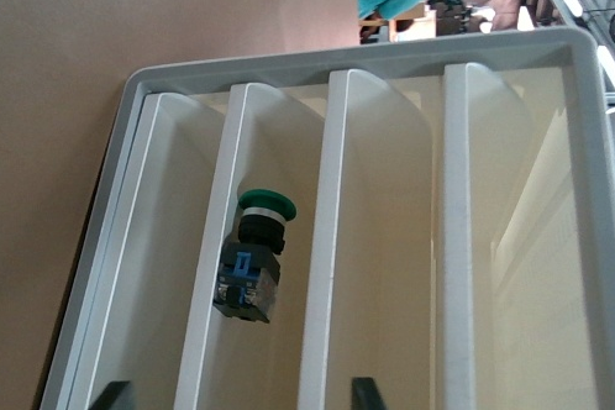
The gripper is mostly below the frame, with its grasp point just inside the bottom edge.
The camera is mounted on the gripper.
> Estimate the distance between the camera and the green-capped button at x=253, y=255.
28.0 cm.
> For the hand to aim right at the green-capped button at x=253, y=255, up or down according to its camera?
Up.
